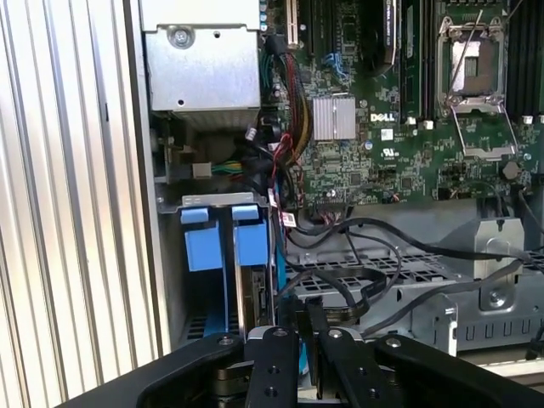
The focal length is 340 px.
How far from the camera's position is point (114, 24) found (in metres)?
0.326

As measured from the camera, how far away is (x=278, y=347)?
0.339ft

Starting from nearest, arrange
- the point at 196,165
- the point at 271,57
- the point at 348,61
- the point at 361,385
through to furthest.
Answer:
the point at 361,385 → the point at 196,165 → the point at 271,57 → the point at 348,61

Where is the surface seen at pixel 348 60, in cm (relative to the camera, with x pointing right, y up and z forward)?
(7.9, 15.0, 34.0)

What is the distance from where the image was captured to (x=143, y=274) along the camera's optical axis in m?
0.359

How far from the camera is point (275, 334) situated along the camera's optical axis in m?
0.112

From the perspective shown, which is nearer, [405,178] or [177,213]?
[177,213]

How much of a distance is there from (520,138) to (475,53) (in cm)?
11.2

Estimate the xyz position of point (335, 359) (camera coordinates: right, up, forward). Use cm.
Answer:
(1.8, -4.3, 9.5)

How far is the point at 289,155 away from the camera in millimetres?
289

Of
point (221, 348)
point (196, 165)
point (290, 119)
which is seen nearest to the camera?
point (221, 348)

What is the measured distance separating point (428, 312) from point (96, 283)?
32.4 cm

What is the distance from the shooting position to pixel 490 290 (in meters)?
0.307

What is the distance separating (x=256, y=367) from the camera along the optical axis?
91 mm

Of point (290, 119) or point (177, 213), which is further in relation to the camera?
point (290, 119)

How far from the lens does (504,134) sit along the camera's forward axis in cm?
37.5

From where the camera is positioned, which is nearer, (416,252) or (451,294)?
(451,294)

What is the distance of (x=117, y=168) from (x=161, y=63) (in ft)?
0.620

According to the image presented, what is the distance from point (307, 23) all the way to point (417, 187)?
20.7 centimetres

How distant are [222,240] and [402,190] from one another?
234mm

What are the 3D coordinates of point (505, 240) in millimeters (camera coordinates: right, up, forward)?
(211, -29, 300)

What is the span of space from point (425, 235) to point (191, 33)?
12.97 inches

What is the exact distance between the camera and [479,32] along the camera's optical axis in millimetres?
353
